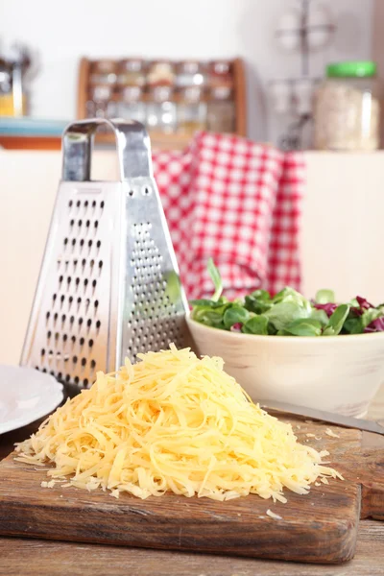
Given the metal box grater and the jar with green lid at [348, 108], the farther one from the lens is the jar with green lid.
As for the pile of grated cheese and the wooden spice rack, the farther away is the wooden spice rack.
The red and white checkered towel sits 5.0 feet from the camera.
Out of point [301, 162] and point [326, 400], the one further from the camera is point [301, 162].
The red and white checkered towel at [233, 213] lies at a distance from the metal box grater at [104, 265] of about 2.1 feet.
